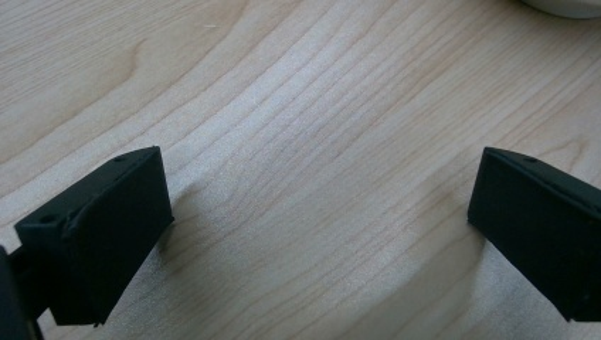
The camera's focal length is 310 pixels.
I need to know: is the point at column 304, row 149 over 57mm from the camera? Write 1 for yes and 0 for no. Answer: 1
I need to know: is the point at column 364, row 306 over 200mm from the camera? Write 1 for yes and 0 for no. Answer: 0
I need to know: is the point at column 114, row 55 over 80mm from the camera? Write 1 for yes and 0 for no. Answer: 1
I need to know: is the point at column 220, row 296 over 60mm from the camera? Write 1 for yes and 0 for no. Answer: 1
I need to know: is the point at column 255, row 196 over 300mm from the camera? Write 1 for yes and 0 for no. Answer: 0
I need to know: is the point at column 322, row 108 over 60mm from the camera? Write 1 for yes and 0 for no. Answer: 1
